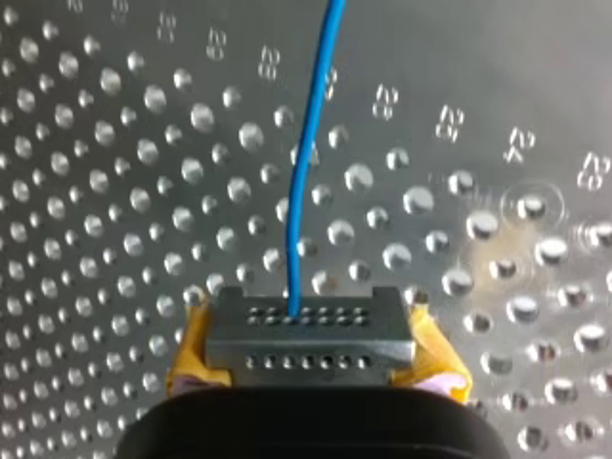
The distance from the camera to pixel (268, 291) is 20.8 centimetres.
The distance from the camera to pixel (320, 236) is 19.3 centimetres.
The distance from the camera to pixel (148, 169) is 21.5 centimetres.
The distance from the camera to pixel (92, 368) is 26.2 centimetres.
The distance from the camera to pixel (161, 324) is 23.4 centimetres.
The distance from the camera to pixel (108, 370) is 25.5 centimetres.
